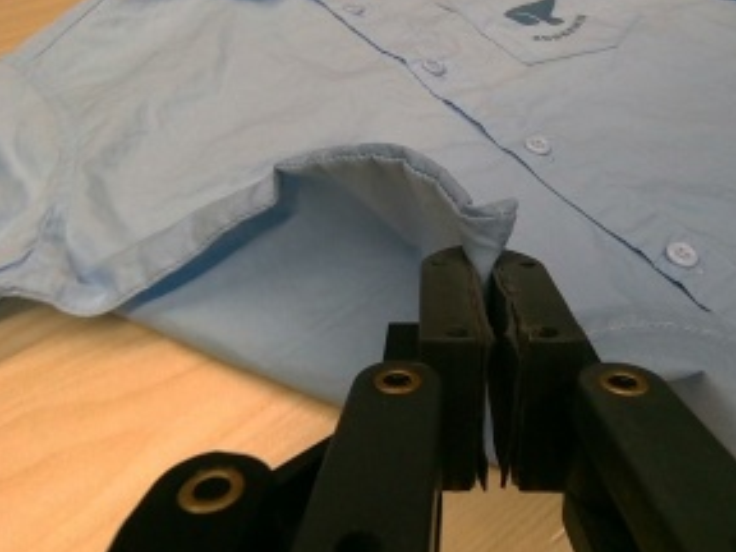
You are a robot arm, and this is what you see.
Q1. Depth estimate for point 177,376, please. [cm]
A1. 18.4 cm

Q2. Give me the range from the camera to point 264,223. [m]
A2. 0.195 m

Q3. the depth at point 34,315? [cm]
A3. 20.4 cm

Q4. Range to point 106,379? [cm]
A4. 18.6 cm

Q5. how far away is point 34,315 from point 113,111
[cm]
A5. 11.3 cm

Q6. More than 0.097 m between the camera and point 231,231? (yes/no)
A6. yes

